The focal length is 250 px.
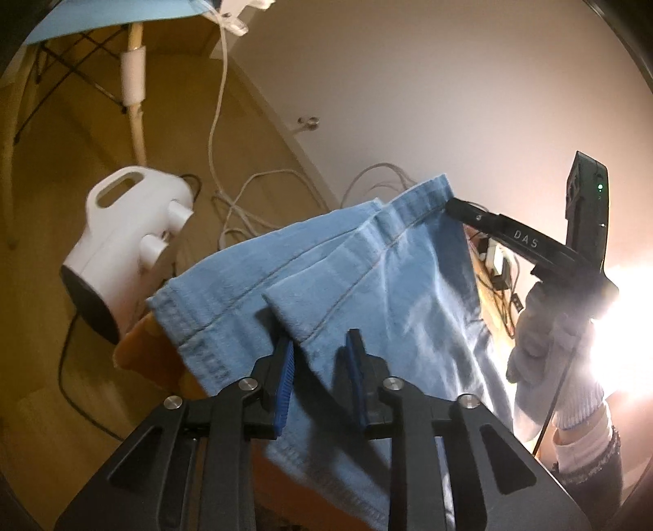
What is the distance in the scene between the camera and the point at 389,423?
6.6cm

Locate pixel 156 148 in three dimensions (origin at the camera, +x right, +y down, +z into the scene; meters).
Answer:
(-0.447, -0.337, 0.507)

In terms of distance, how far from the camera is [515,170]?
0.438 meters

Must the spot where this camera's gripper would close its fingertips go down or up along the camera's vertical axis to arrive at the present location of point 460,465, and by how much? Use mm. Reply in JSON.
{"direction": "down", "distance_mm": 19}

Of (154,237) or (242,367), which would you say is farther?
(154,237)

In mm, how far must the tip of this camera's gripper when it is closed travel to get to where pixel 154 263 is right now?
195

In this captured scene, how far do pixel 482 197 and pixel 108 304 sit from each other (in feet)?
2.404

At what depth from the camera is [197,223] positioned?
502mm

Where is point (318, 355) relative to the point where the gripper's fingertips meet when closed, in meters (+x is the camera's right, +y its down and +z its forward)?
(-0.001, 0.007, -0.007)

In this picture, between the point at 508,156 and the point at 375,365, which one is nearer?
the point at 375,365

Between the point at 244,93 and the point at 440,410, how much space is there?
3.747 feet

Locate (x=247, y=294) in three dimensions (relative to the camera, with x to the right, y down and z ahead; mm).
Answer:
(-38, 10, 124)

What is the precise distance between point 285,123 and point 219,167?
0.431 meters

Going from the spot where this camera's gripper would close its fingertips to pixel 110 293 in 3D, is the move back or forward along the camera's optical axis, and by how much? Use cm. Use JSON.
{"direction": "forward", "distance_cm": 4.3}

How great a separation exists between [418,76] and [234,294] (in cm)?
75.3

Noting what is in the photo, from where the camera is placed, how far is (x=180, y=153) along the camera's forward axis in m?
0.550

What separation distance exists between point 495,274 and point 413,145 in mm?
406

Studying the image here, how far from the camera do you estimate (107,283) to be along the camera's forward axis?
0.555 ft

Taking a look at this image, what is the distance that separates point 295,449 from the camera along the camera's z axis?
10.6cm

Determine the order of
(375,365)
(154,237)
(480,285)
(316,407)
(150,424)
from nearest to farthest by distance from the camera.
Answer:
(150,424) → (375,365) → (316,407) → (154,237) → (480,285)

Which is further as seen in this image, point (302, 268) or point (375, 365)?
point (302, 268)

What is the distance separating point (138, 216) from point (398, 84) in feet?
2.395

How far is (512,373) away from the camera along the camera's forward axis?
0.501 ft

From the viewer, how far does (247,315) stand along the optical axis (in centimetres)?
11.8

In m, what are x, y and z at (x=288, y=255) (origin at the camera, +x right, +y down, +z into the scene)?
(-0.021, -0.012, 0.155)

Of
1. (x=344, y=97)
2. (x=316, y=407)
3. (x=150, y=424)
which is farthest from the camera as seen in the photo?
(x=344, y=97)

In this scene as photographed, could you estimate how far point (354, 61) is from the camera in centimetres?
60.9
